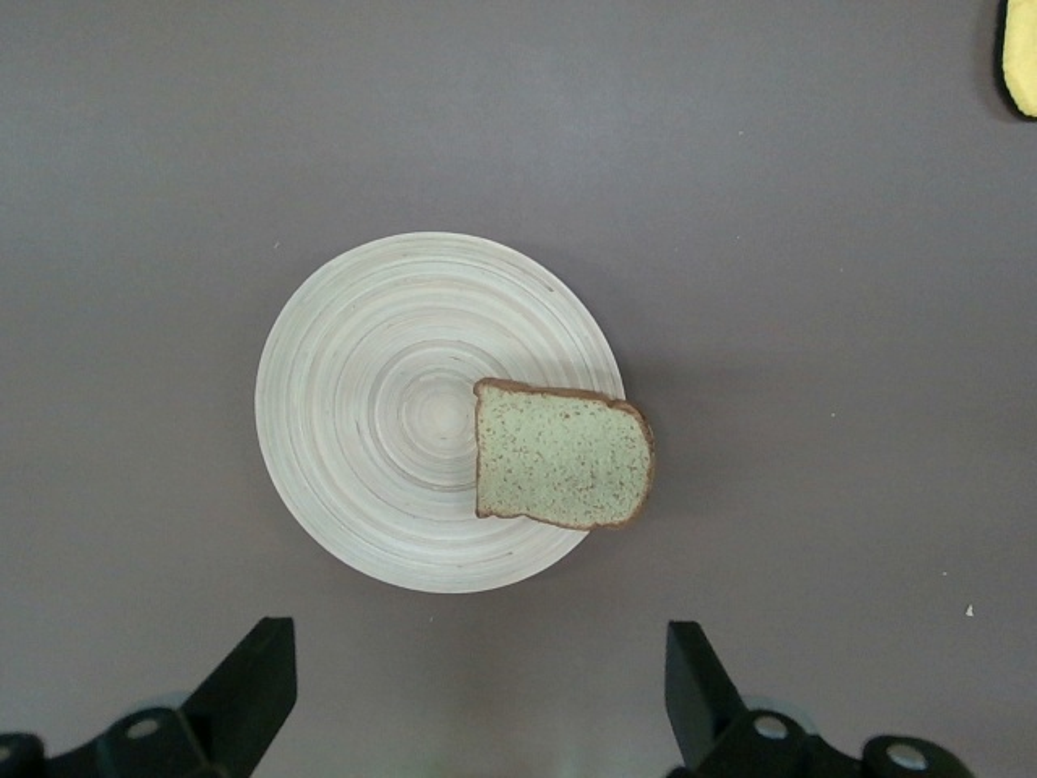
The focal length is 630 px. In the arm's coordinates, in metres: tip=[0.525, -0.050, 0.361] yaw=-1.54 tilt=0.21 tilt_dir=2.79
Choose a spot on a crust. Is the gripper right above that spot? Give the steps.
Crust: at (506, 384)
Going straight down, the gripper lands at: (543, 354)
Error right in the image ≈ -0.030 m
Error up in the image ≈ -0.023 m
Image right, in the arm's axes = (cos(yaw), sin(yaw)) = (cos(-1.54), sin(-1.54)) = (0.031, -1.000)
Image up, in the arm's axes = (-sin(yaw), cos(yaw)) = (1.000, 0.031)
Move = error right × image right + error up × image up = -0.030 × (0.031, -1.000) + (-0.023) × (1.000, 0.031) = (-0.024, 0.029) m
New position = tip + move = (0.525, -0.050) + (-0.024, 0.029) = (0.501, -0.021) m
Length of the move = √((-0.024)² + 0.029²) = 0.038 m
Lined up (within 0.02 m)? 0.038 ≥ 0.02, so no
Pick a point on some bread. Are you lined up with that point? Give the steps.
Bread: at (567, 454)
Going straight down, the gripper lands at: (543, 354)
Error right in the image ≈ 0.019 m
Error up in the image ≈ -0.073 m
Image right, in the arm's axes = (cos(yaw), sin(yaw)) = (cos(-1.54), sin(-1.54)) = (0.031, -1.000)
Image up, in the arm's axes = (-sin(yaw), cos(yaw)) = (1.000, 0.031)
Move = error right × image right + error up × image up = 0.019 × (0.031, -1.000) + (-0.073) × (1.000, 0.031) = (-0.072, -0.021) m
New position = tip + move = (0.525, -0.050) + (-0.072, -0.021) = (0.453, -0.071) m
Length of the move = √((-0.072)² + (-0.021)²) = 0.075 m
Lined up (within 0.02 m)? 0.075 ≥ 0.02, so no
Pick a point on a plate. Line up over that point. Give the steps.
Plate: at (379, 347)
Going straight down, the gripper lands at: (543, 354)
Error right in the image ≈ -0.133 m
Error up in the image ≈ 0.005 m
Image right, in the arm's axes = (cos(yaw), sin(yaw)) = (cos(-1.54), sin(-1.54)) = (0.031, -1.000)
Image up, in the arm's axes = (-sin(yaw), cos(yaw)) = (1.000, 0.031)
Move = error right × image right + error up × image up = -0.133 × (0.031, -1.000) + 0.005 × (1.000, 0.031) = (0.001, 0.133) m
New position = tip + move = (0.525, -0.050) + (0.001, 0.133) = (0.526, 0.083) m
Length of the move = √(0.001² + 0.133²) = 0.133 m
Lined up already (within 0.02 m)? 0.133 ≥ 0.02, so no
